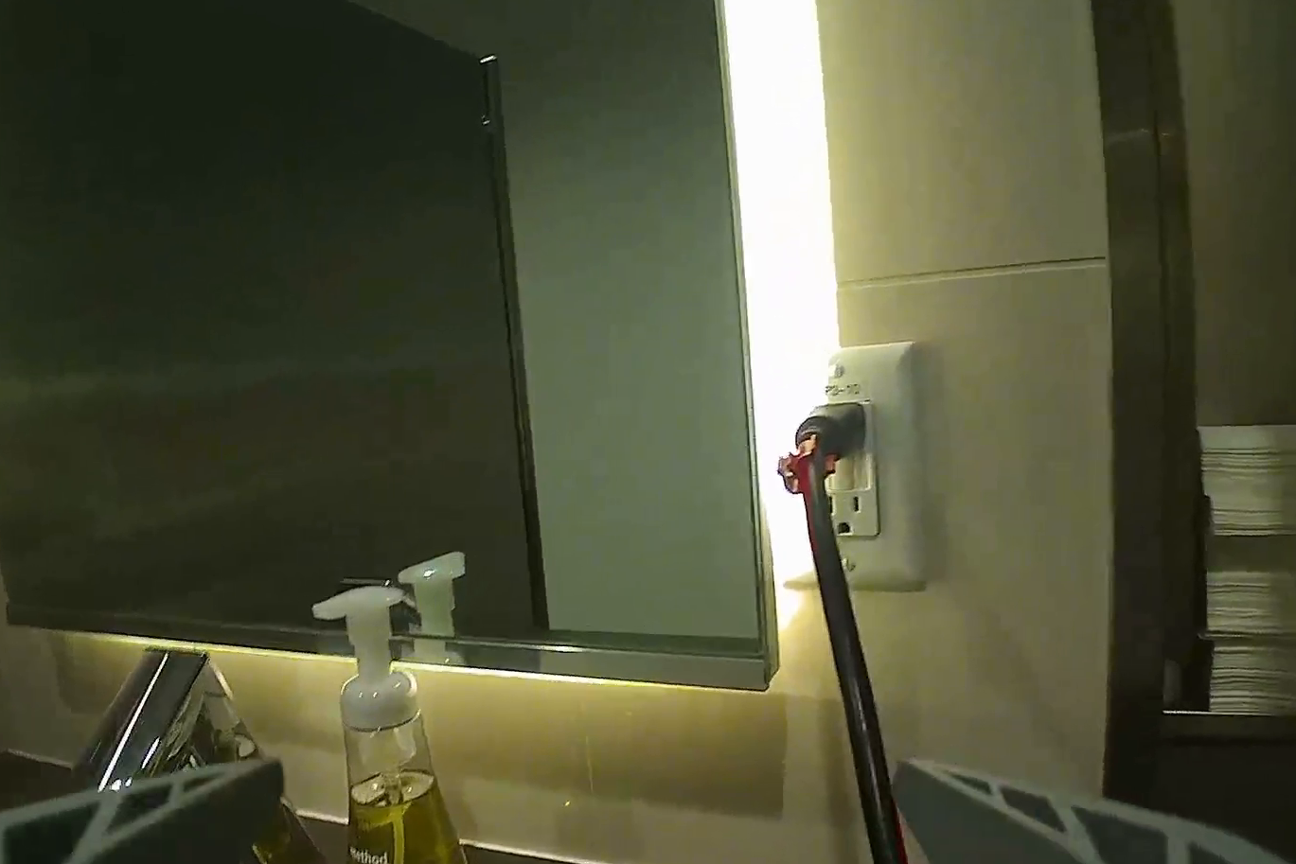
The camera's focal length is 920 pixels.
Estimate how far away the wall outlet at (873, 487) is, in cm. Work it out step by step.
Physical size: about 12.1 cm
Edge pixels: (867, 345), (878, 589)
Apparent size = sqrt((878 - 867)^2 + (589 - 345)^2) = 244 px
Depth = focal length * physical size / apparent size = 920 * 12.1 / 244 = 45.6 cm
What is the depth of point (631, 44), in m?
0.403
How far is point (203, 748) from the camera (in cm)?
49.4
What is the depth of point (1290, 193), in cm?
34.8
